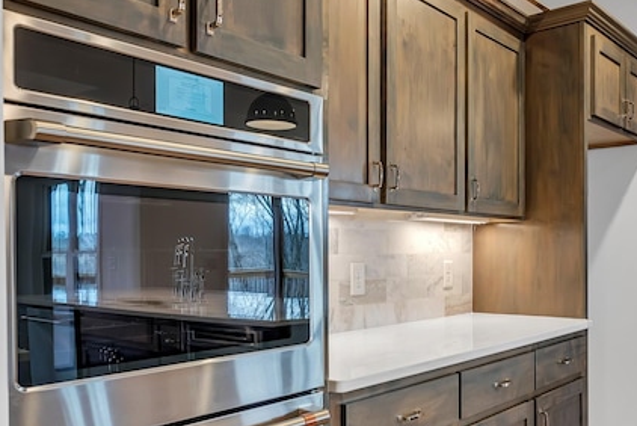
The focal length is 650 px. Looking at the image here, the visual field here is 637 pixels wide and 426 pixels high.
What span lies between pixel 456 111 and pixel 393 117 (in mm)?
434

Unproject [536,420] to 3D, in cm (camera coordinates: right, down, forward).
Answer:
(85, 81, 241)

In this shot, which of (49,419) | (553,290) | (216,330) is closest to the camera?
(49,419)

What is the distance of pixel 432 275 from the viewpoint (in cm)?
298

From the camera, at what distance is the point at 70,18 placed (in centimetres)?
118

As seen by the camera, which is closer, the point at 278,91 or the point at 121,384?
the point at 121,384

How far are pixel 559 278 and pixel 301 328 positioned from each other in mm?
1841

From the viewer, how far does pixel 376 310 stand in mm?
2697

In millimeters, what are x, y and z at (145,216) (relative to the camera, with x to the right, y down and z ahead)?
(-318, 9, 1240)

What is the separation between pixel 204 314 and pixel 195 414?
0.20 m

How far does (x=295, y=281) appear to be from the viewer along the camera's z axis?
1507 millimetres

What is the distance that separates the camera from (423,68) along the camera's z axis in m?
2.42

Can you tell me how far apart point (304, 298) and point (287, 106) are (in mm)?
446

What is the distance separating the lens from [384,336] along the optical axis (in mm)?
2453

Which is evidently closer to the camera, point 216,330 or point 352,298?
point 216,330

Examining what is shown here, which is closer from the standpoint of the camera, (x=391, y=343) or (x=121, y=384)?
(x=121, y=384)

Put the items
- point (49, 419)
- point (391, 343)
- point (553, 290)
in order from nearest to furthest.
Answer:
point (49, 419) → point (391, 343) → point (553, 290)

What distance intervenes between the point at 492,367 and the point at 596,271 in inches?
74.0

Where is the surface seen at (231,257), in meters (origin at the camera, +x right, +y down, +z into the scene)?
(-0.18, 0.10, 1.39)

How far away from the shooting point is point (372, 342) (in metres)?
2.29

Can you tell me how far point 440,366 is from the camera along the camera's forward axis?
6.33 feet

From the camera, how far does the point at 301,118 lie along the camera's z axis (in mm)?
1547

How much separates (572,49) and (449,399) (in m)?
1.83
